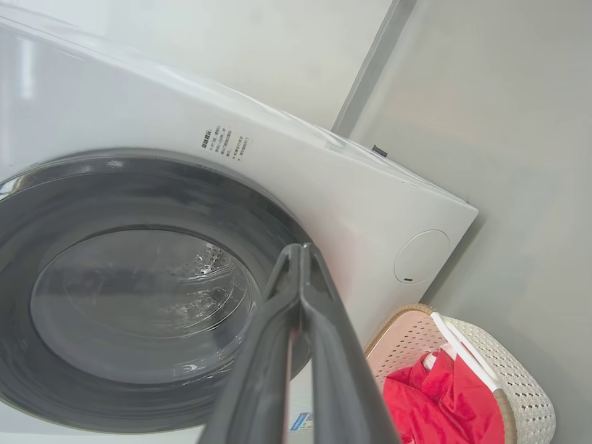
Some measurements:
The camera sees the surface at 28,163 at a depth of 33.0 centimetres.
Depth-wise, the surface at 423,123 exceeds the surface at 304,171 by 36.2 centimetres.
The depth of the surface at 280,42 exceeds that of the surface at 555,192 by 48.4 centimetres.
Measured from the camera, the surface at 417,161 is 74.8 centimetres away.
